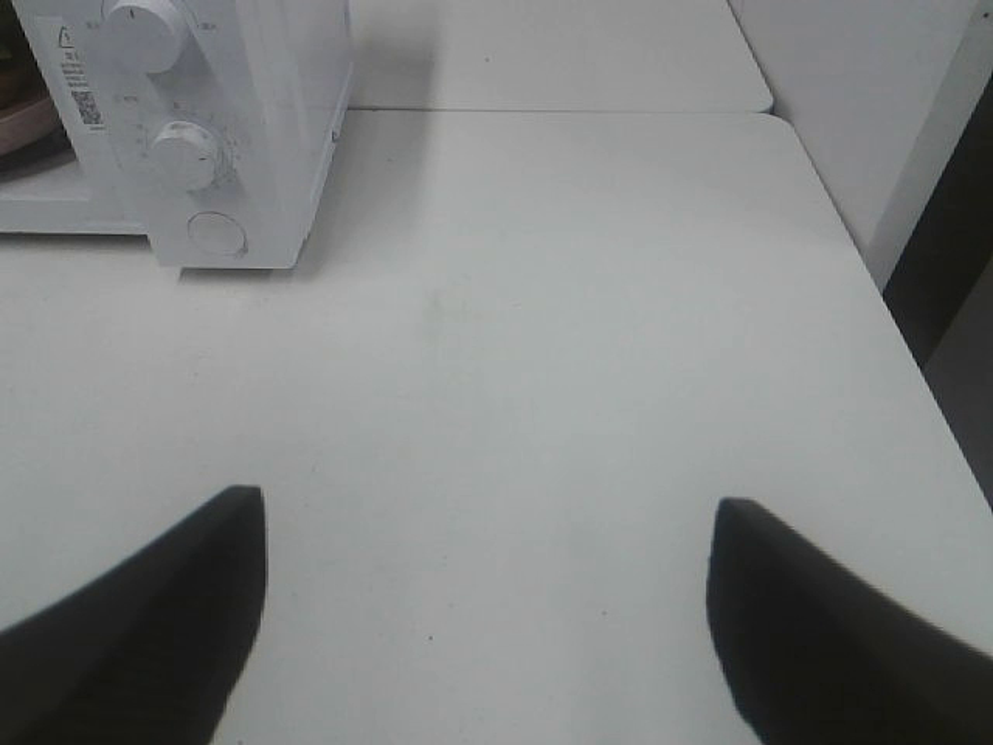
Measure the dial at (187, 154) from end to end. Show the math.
Real size ≈ 3.8 cm
Endpoints: (170, 181), (205, 128)
Size in pixels = sqrt((205 - 170)^2 + (181 - 128)^2) = 64 px
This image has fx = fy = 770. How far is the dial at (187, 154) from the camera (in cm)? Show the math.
Depth = focal length * real size / size in pixels = 770 * 3.8 / 64 = 45.7 cm
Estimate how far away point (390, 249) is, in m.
0.558
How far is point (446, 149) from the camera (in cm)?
64.8
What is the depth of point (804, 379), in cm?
47.4
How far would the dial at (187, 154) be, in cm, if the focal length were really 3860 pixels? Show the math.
Depth = focal length * real size / size in pixels = 3860 * 3.8 / 64 = 229.2 cm
